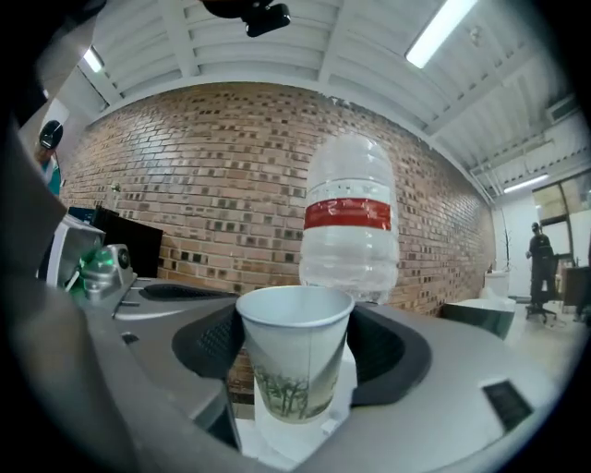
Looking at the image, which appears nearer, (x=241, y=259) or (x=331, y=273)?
(x=331, y=273)

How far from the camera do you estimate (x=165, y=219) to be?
1.987ft

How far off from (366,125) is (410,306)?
149.4 cm

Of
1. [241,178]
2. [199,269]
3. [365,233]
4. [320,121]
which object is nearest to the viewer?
[365,233]

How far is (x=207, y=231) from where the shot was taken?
2.099 feet

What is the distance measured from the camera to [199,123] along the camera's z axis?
716 mm

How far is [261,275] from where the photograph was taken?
2.147ft

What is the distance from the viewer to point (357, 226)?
235 mm

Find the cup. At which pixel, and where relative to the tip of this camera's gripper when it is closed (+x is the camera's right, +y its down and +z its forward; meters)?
(296, 359), offset (0.008, 0.013, -0.049)

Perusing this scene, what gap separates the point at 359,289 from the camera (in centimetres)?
22.6

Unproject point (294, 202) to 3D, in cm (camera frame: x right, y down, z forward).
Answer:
(-0.2, -16.4, 73.3)

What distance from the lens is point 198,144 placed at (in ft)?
2.27

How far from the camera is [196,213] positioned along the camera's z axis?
0.64 m

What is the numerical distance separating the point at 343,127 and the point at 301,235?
0.90m

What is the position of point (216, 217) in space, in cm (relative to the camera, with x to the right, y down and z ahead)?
(-39.9, -8.1, 65.7)

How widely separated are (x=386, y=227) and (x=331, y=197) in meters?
0.12

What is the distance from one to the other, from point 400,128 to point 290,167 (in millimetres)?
1384

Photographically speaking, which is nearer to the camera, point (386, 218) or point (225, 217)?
point (386, 218)
